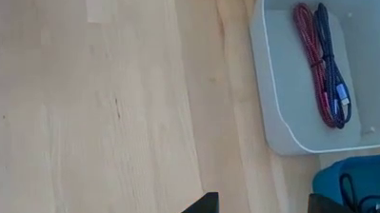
the white bin near (339, 70) side relative to gripper (left/right) - right
axial distance tip to the white bin near (339, 70) - 29.8 centimeters
Tool tip up/down in camera frame to the white bin near (339, 70) - up
